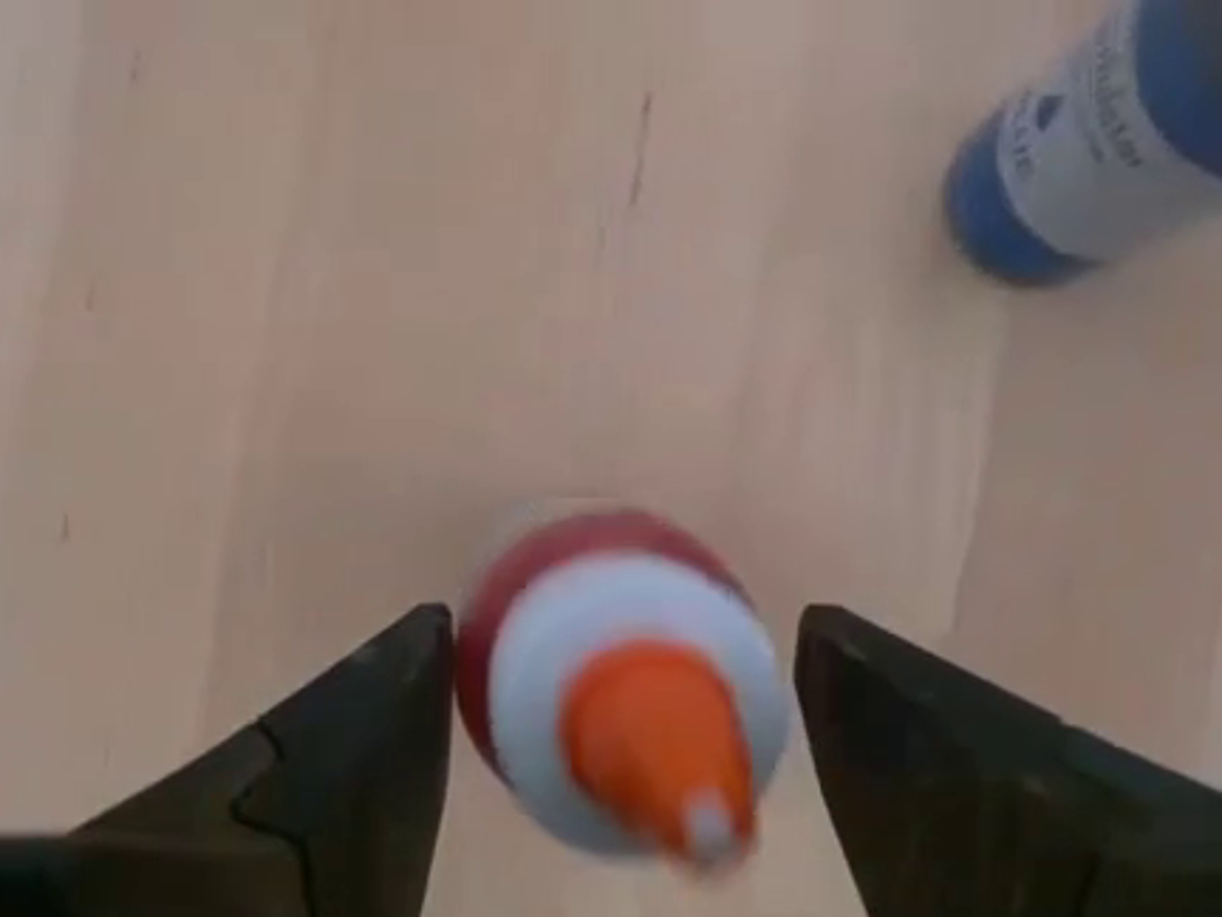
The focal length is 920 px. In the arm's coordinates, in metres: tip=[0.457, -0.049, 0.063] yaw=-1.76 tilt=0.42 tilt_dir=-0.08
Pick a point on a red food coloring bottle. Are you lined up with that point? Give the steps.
Red food coloring bottle: pixel (618, 694)
Going straight down, the gripper lands at: (612, 661)
Gap right in the picture ~ -0.001 m
Gap up in the picture ~ 0.001 m
Picture right, in the arm's axes = (cos(yaw), sin(yaw)) = (cos(-1.76), sin(-1.76)) = (-0.188, -0.982)
Picture up, in the arm's axes = (-sin(yaw), cos(yaw)) = (0.982, -0.188)
Move = gap right * picture right + gap up * picture up = -0.001 * (-0.188, -0.982) + 0.001 * (0.982, -0.188) = (0.001, 0.001) m
Goal = tip + move = (0.457, -0.049) + (0.001, 0.001) = (0.458, -0.048) m
Length of the move = sqrt(0.001**2 + 0.001**2) = 0.001 m
Lined up (within 0.02 m)? 0.001 < 0.02, so yes
